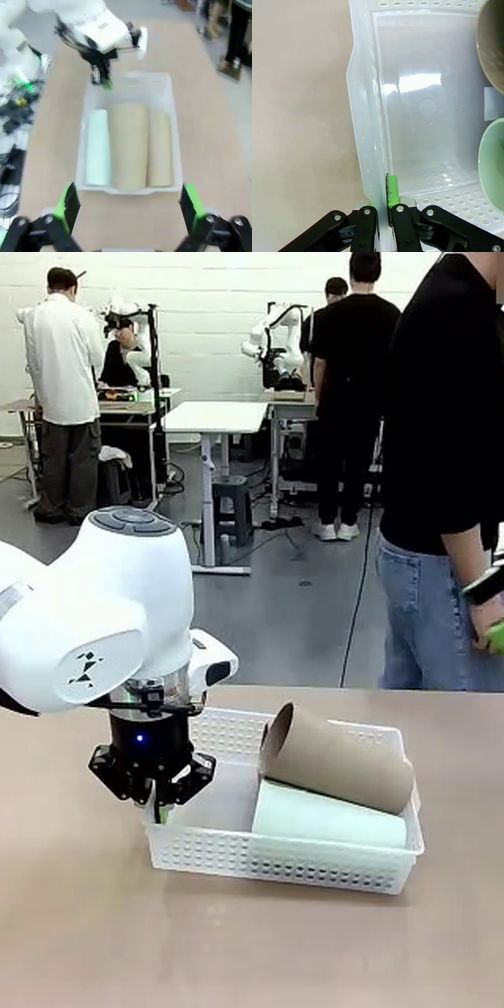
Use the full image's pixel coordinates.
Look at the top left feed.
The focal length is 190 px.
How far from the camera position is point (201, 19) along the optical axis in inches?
88.20

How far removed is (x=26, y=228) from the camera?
7.8 cm

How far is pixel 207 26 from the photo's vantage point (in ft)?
6.564

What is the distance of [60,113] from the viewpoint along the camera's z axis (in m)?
0.530

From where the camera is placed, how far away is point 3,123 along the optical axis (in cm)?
69.3

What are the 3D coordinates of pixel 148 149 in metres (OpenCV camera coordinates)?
(0.045, 0.048, 0.382)

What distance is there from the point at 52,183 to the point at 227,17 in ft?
9.242

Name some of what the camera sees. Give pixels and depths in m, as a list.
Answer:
- basket (128, 83): 0.491 m
- mint cup (99, 147): 0.382 m

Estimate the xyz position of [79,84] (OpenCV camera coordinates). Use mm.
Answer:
(-145, -129, 578)

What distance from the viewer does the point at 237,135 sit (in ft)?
1.566

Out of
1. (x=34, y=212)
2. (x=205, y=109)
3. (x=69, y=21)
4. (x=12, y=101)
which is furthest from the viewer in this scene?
(x=12, y=101)

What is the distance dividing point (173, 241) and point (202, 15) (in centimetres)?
285.9

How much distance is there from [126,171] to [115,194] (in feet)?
0.378

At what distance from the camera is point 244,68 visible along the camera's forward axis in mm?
1755

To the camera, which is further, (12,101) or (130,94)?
(12,101)

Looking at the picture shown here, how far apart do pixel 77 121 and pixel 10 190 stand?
0.359 meters

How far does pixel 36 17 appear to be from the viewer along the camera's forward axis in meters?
2.482
